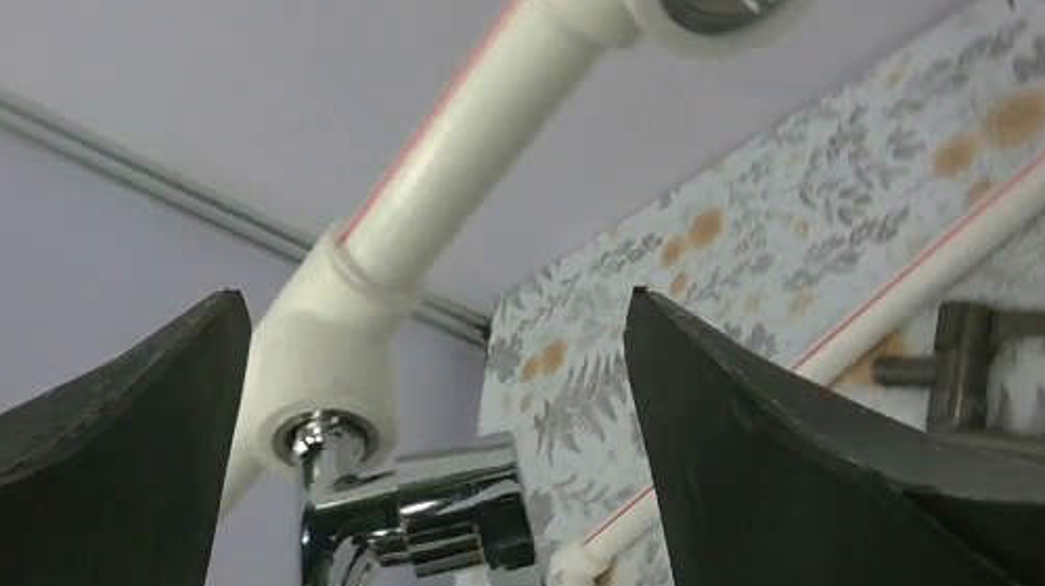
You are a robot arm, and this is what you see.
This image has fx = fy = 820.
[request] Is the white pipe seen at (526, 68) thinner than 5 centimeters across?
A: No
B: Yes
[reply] B: Yes
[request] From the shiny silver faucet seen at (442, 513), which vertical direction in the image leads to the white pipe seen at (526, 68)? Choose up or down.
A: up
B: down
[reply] A: up
